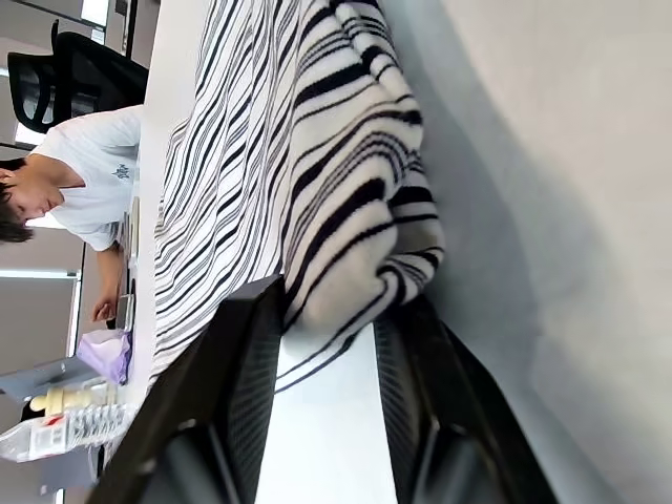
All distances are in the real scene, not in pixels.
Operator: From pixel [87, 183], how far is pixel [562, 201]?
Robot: 1257 mm.
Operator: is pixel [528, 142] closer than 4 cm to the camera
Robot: No.
